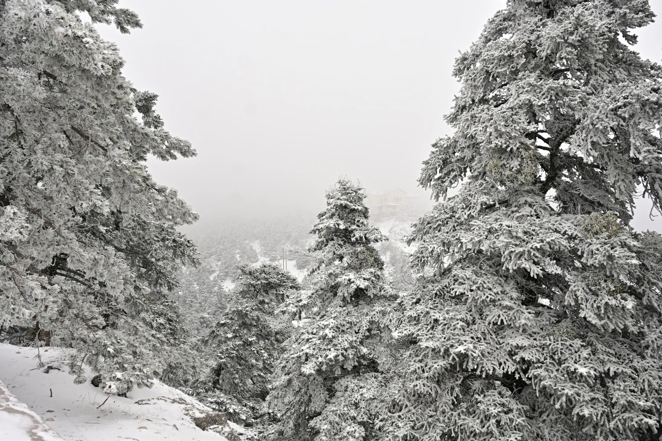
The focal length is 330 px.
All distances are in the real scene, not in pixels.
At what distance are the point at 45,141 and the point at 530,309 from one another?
841 cm

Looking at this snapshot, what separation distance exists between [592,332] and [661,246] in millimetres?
1984

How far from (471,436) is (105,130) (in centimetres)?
806

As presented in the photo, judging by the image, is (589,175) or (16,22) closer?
(16,22)

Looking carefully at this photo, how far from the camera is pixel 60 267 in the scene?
7592 mm

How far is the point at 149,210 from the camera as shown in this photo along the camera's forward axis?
19.2 ft

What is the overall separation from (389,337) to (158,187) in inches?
262

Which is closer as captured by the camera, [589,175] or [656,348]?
[656,348]

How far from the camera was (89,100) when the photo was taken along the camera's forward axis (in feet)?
17.3

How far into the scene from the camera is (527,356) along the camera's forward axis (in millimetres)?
5276

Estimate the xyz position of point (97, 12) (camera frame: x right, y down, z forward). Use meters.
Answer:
(-4.54, -4.05, 6.80)

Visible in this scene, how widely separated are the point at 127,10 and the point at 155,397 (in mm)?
9162

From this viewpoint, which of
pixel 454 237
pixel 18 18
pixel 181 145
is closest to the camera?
pixel 18 18

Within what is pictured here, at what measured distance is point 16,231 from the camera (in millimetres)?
4133

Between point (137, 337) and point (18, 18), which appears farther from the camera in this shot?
point (137, 337)

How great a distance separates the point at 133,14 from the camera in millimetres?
8087

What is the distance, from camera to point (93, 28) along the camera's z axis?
4.61 meters

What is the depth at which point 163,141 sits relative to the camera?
718cm

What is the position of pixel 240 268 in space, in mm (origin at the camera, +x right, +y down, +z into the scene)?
(-4633, 2530, 17342)

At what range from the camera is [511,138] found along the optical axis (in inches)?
247

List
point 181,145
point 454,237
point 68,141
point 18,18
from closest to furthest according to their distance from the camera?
point 18,18
point 68,141
point 454,237
point 181,145

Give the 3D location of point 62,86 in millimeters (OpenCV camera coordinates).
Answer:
(-4115, -2065, 5367)

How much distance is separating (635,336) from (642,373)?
0.78m
